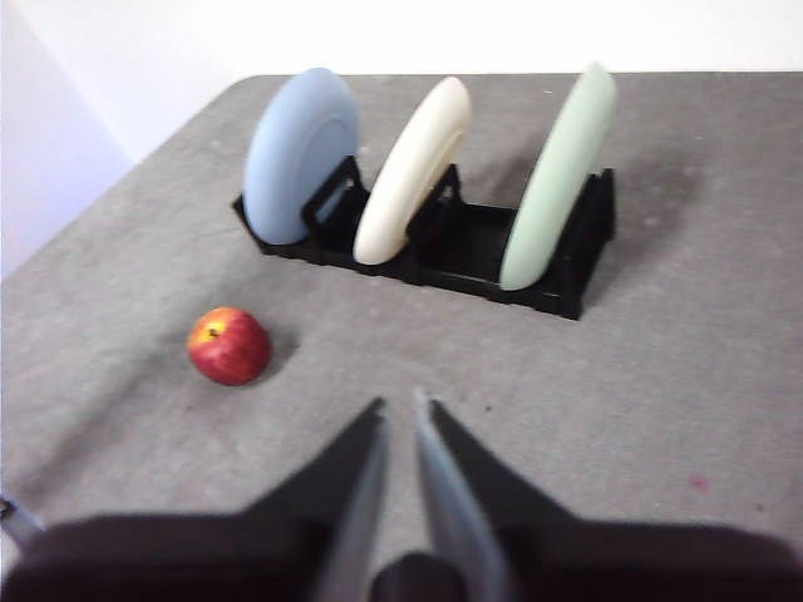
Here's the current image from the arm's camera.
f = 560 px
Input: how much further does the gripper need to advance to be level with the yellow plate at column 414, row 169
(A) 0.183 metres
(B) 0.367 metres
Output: B
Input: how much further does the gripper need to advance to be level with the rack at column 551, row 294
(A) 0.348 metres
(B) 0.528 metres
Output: A
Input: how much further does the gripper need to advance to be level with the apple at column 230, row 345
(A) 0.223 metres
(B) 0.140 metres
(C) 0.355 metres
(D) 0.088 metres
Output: C
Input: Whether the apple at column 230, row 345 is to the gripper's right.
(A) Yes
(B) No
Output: B
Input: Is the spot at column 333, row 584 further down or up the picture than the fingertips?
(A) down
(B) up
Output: A
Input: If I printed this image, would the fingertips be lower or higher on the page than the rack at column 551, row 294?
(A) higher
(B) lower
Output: B
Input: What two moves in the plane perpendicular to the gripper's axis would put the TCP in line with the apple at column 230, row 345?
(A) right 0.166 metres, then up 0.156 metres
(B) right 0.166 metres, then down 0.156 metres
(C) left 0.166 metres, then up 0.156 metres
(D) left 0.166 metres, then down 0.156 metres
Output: D
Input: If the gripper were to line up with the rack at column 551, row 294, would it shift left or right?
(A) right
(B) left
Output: A
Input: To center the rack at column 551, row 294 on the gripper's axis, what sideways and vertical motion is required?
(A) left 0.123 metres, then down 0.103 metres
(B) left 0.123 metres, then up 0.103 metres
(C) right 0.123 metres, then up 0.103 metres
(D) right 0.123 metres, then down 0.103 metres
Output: D
